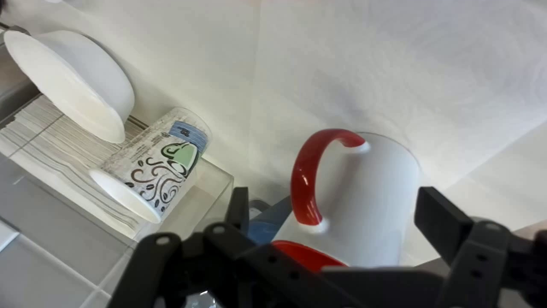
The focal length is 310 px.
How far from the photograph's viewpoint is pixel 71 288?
453 mm

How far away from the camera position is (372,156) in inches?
8.30

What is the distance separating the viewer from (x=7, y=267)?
45.1cm

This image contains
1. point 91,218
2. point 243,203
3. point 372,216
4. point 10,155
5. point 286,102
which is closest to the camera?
point 243,203

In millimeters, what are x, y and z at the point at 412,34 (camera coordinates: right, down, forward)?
(73, -66, 169)

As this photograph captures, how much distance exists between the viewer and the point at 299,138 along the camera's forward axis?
0.291 m

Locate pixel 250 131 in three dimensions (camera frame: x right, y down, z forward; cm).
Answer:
(-2.7, -2.6, 32.3)

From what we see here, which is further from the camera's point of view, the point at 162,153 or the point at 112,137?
the point at 112,137

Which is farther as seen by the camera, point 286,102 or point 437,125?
point 286,102

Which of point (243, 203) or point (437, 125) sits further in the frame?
point (437, 125)

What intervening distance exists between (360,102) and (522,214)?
0.470 ft

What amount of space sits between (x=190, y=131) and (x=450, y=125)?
10.33 inches

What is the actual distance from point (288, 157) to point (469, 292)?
255mm

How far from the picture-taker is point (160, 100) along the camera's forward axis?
36.8 cm

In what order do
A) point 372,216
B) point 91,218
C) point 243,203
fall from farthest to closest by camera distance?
1. point 91,218
2. point 372,216
3. point 243,203

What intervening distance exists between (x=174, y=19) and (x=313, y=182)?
0.601ft

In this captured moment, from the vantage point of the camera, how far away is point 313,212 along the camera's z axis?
0.166 m

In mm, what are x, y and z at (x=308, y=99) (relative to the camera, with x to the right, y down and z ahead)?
(26, -44, 245)

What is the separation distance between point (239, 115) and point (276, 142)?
46mm

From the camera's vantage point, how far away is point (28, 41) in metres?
0.315

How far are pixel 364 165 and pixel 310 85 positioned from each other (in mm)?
73

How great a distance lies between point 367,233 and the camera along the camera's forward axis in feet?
0.576

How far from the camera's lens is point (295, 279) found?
3.25 inches
